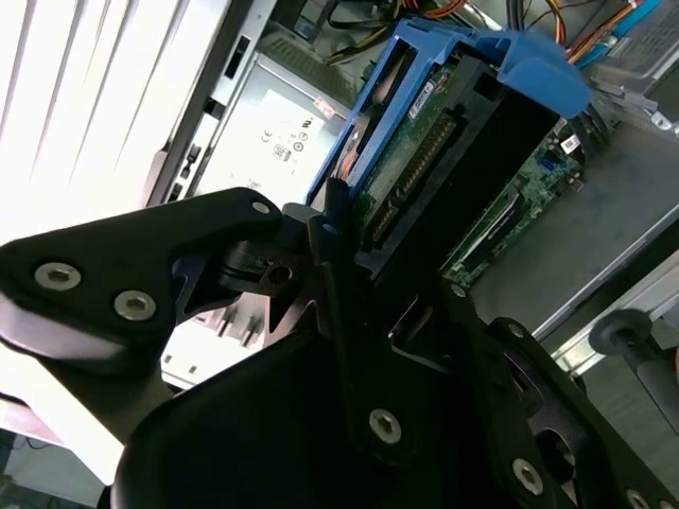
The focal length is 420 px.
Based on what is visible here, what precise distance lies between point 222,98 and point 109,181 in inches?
11.20

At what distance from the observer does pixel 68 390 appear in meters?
0.06

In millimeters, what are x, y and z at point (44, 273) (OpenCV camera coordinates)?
(-48, 3, 67)

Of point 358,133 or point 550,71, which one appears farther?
point 358,133

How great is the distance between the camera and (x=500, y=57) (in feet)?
0.35

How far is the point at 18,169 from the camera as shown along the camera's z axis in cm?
47.6

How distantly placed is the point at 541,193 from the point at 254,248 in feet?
1.43

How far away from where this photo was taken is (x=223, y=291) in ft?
0.35

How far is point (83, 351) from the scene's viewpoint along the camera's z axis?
0.07m

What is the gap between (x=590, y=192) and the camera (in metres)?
0.42

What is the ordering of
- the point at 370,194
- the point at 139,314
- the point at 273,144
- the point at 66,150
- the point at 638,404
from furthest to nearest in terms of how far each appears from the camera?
the point at 638,404 → the point at 66,150 → the point at 273,144 → the point at 370,194 → the point at 139,314

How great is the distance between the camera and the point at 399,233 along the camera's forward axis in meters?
0.12

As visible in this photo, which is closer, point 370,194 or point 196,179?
point 370,194

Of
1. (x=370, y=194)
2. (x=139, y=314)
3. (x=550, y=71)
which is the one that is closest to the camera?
(x=139, y=314)

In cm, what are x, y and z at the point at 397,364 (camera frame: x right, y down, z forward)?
(1.1, 2.2, 8.1)

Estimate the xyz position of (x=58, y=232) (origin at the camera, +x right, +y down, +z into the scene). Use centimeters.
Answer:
(-5.1, -0.3, 7.5)

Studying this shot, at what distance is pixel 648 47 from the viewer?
0.30 m

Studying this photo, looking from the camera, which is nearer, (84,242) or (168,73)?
(84,242)

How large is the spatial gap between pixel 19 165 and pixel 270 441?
1.827 ft

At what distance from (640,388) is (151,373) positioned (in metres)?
2.35

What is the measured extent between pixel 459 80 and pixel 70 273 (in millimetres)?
95

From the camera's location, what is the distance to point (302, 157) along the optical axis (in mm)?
300
